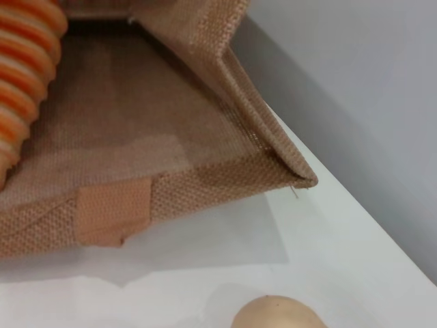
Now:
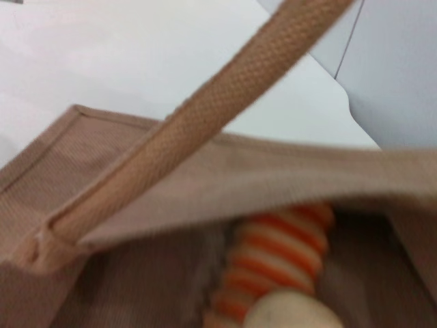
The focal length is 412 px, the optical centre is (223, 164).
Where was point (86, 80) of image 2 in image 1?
out of view
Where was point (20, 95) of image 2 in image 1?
out of view
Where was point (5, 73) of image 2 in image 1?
out of view
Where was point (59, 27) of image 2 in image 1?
out of view
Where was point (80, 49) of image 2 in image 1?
out of view
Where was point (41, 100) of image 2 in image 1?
out of view
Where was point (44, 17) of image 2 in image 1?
out of view
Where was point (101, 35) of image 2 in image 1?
out of view
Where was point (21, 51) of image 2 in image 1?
out of view
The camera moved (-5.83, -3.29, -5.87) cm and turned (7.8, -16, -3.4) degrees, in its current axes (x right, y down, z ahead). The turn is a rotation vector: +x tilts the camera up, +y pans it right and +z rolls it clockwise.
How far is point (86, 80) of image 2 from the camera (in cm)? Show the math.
In image 1: out of view, so can't triangulate
Depth ≈ 40.8 cm
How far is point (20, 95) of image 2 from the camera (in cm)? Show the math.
In image 1: out of view, so can't triangulate
Depth ≈ 37.9 cm
